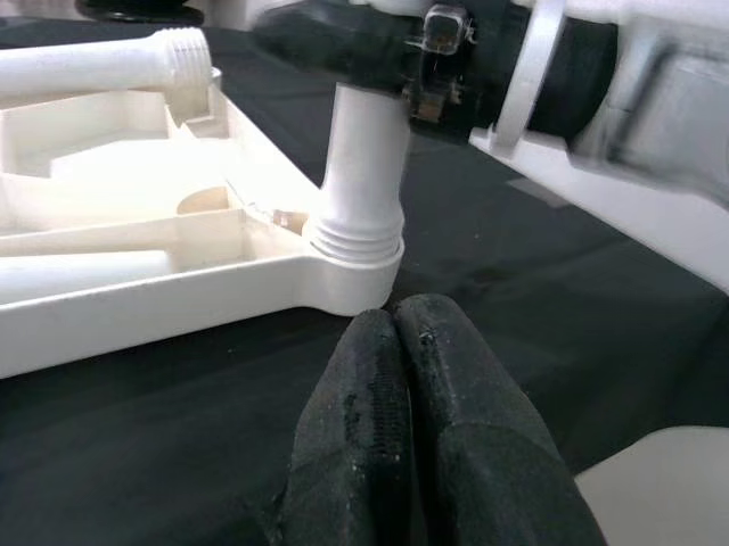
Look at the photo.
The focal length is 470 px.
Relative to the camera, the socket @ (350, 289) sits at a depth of 25 cm.
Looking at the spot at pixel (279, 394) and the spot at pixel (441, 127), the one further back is the spot at pixel (279, 394).
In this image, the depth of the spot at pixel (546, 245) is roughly 38 cm.
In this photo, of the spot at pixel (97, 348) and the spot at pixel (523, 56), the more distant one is the spot at pixel (97, 348).
